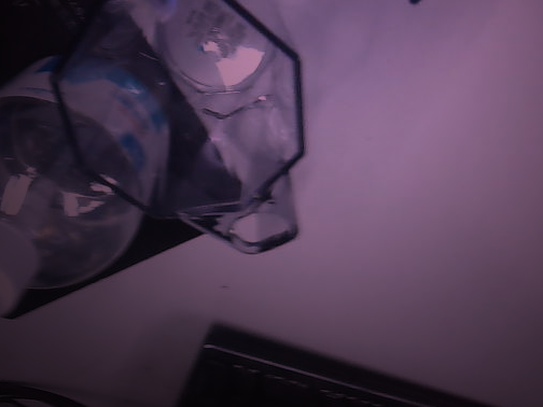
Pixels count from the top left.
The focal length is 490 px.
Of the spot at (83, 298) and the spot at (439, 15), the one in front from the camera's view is the spot at (439, 15).
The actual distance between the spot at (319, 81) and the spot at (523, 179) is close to thirteen centimetres.
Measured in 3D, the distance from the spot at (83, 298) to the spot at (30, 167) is eighteen centimetres.
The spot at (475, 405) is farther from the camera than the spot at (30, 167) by twenty centimetres.
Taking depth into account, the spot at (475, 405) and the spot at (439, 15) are twenty-nine centimetres apart.
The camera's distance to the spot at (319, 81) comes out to twenty-five centimetres.
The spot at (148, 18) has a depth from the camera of twenty-three centimetres.
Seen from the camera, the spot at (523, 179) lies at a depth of twenty-eight centimetres.
